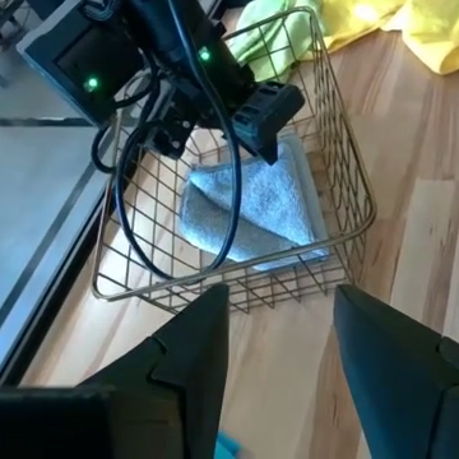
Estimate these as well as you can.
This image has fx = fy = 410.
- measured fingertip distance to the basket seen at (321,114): 44 centimetres
